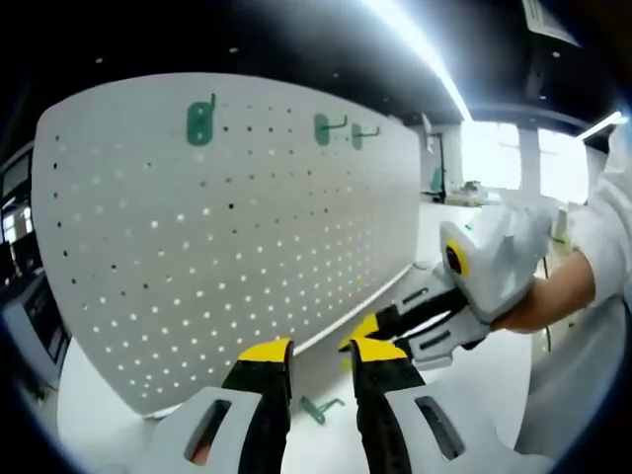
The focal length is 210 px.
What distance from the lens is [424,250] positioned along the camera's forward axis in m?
0.666

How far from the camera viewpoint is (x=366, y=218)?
353 millimetres

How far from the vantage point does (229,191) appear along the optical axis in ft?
0.611

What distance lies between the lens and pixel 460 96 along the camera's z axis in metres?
2.456

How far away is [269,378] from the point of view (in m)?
0.064

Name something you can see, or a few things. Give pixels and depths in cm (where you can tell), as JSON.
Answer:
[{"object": "white pegboard", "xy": [197, 257], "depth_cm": 17.6}, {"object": "loose green hook", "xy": [318, 411], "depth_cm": 19.0}, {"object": "light strip", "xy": [425, 59]}, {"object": "white table", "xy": [495, 383]}]

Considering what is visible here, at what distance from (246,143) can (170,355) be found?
0.239m

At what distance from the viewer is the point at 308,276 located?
283 millimetres

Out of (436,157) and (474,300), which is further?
(436,157)

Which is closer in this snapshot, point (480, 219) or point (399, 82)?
point (480, 219)

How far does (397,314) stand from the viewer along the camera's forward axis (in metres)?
0.172

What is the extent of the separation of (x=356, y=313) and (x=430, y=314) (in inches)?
9.28

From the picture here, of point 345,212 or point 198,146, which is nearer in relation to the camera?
point 198,146

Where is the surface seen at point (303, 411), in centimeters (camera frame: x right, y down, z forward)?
(-1.8, 20.4, 19.1)

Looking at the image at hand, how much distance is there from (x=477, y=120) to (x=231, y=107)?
544.2cm

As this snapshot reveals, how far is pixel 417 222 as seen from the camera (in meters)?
0.536

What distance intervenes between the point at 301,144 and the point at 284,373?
0.234 meters

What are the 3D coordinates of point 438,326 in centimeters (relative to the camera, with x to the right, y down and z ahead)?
(9.5, 6.7, 13.6)
